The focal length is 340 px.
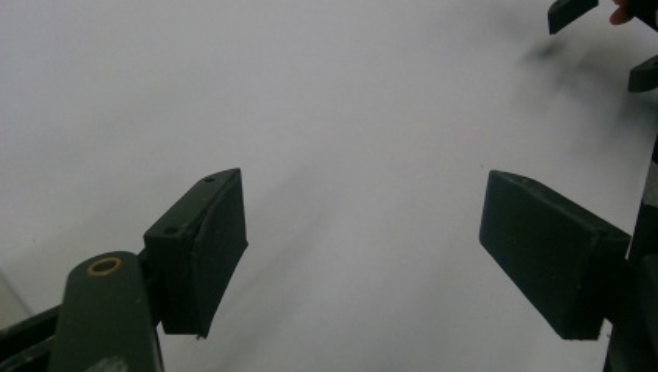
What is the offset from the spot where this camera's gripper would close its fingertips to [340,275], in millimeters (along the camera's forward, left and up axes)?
(57, 4, -42)

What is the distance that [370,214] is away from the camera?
0.187 meters

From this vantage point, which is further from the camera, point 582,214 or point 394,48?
point 394,48

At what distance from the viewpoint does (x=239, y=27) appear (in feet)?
0.732

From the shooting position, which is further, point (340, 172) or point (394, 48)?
point (394, 48)

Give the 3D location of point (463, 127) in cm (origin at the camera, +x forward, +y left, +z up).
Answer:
(23.8, -9.5, 4.1)

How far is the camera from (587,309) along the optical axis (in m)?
0.070

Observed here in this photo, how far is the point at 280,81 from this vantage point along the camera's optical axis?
0.212 metres

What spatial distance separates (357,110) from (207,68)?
9.6 cm

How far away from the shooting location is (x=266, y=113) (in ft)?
0.651

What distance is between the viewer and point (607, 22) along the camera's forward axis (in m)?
0.365

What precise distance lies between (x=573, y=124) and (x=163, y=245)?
1.044 feet

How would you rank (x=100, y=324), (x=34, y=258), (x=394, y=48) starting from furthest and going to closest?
(x=394, y=48) > (x=34, y=258) > (x=100, y=324)

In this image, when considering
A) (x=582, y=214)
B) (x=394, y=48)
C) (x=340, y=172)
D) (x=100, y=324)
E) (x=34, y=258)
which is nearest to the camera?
(x=100, y=324)

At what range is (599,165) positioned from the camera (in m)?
0.261

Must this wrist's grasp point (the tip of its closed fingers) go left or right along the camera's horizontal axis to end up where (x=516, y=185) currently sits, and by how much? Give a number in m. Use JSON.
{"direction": "right", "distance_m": 0.040}

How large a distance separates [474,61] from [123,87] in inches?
10.01

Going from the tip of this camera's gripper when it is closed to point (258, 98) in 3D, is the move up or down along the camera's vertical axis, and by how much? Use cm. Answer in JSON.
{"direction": "up", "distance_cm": 5.5}

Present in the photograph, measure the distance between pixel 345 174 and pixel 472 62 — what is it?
0.164 meters

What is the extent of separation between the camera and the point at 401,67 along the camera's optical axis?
0.816 feet

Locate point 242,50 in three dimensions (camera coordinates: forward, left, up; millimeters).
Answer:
(215, 55, 87)

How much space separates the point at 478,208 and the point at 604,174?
130mm

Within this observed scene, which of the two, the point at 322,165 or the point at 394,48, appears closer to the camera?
the point at 322,165

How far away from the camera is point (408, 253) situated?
0.184 meters

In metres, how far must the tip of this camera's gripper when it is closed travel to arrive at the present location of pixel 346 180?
0.082

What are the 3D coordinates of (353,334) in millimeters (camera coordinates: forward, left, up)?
(158, -11, -69)

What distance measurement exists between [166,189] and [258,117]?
65 millimetres
